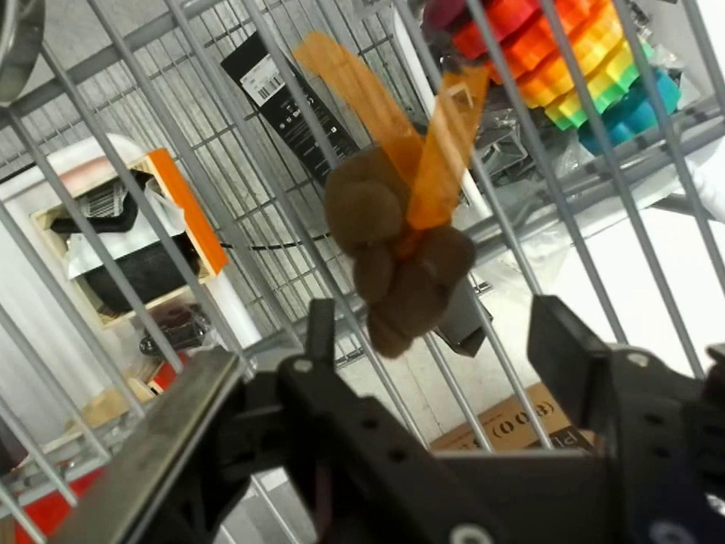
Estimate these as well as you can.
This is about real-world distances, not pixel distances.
The Euclidean distance from the point at (149, 504) to the point at (72, 233) measures 52 cm.
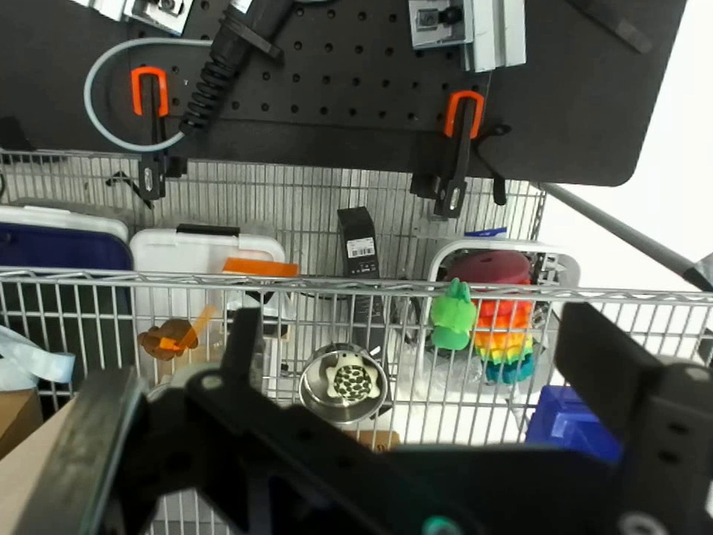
The Euclidean distance from the point at (562, 481) to the point at (625, 364) measures 5 cm.
